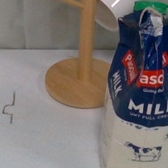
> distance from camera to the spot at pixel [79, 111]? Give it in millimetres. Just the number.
491
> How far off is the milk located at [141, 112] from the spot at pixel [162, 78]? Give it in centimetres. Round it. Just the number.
4
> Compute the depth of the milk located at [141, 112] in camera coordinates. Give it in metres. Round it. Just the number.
0.30
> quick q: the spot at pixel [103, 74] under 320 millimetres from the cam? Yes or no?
no
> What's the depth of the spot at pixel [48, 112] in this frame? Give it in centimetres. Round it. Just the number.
49
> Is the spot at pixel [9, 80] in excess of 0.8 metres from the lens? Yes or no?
no
